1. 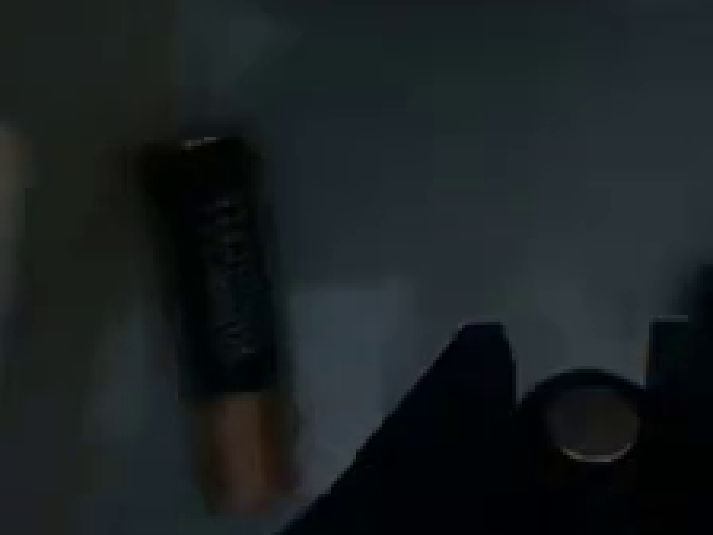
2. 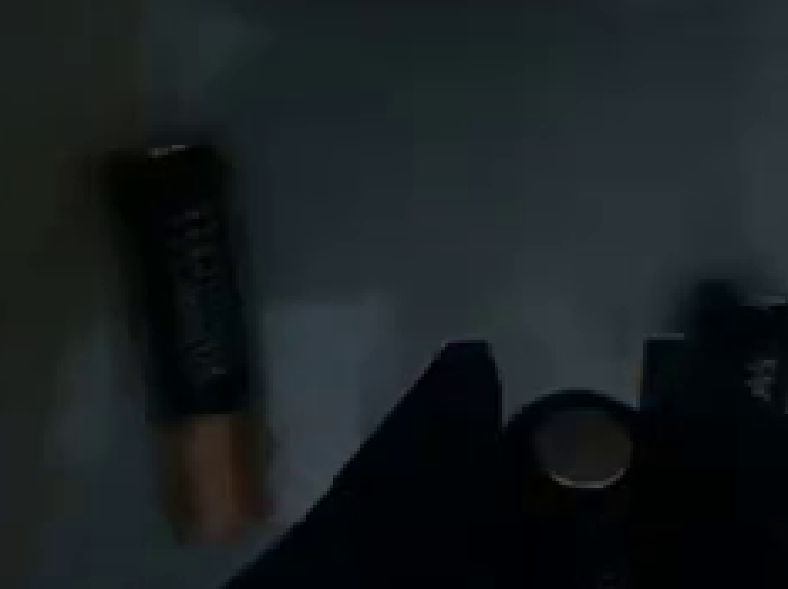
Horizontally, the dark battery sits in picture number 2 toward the left.
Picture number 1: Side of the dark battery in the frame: left.
